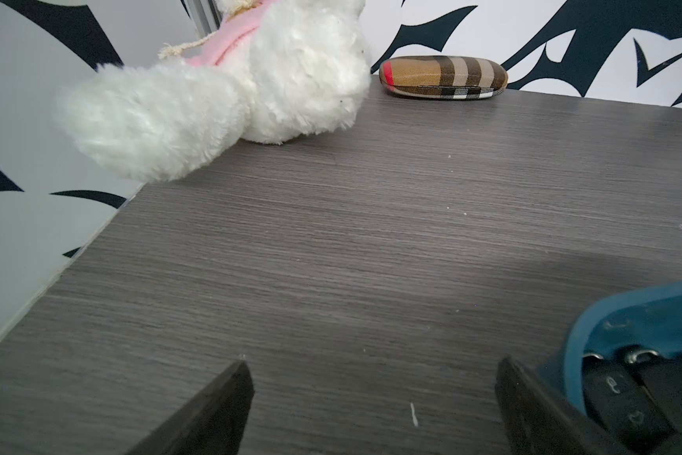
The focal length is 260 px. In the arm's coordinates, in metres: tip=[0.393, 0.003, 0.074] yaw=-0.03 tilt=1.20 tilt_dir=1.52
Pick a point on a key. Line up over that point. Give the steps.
Key: pixel (620, 407)
Spot straight below the gripper: (365, 409)
Gap right in the picture ≈ 0.121 m
Gap up in the picture ≈ -0.002 m
Picture right, in the arm's axes = (cos(yaw), sin(yaw)) = (cos(-0.03), sin(-0.03)) = (1.000, -0.030)
Picture up, in the arm's axes = (-sin(yaw), cos(yaw)) = (0.030, 1.000)
Move = gap right × picture right + gap up × picture up = 0.121 × (1.000, -0.030) + (-0.002) × (0.030, 1.000) = (0.121, -0.006) m
Goal = tip + move = (0.393, 0.003) + (0.121, -0.006) = (0.514, -0.003) m
Distance to move = √(0.121² + (-0.006)²) = 0.121 m
Already lined up (within 0.02 m)? 0.121 ≥ 0.02, so no
